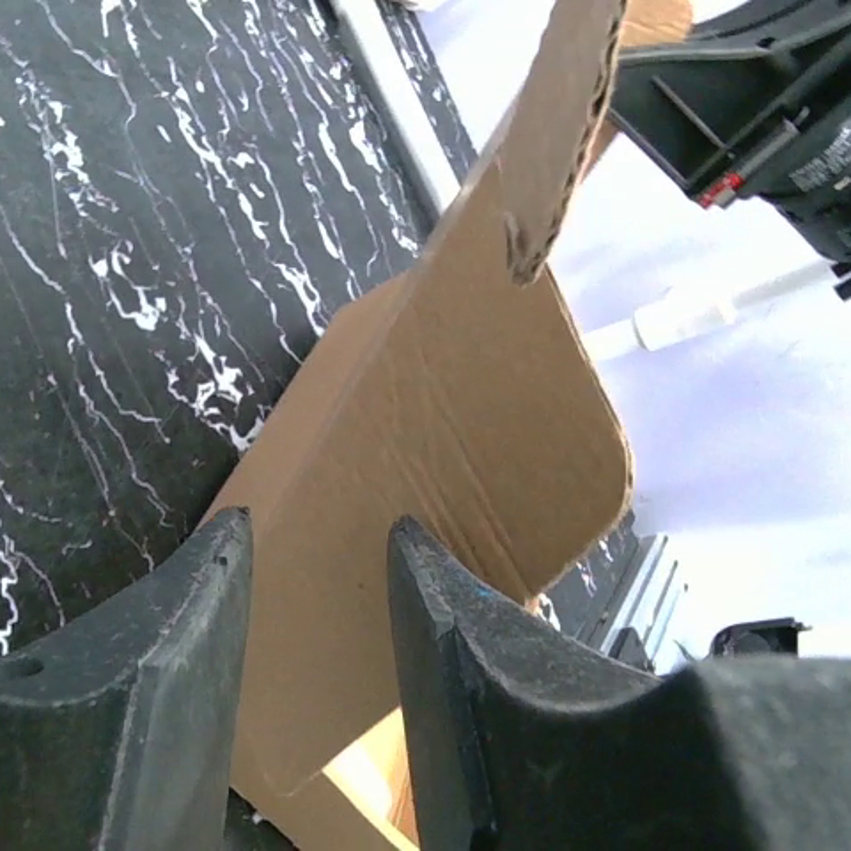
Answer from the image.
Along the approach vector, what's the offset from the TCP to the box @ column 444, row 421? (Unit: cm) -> about 2.0 cm
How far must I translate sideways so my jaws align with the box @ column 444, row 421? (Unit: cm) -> right: 2.6 cm
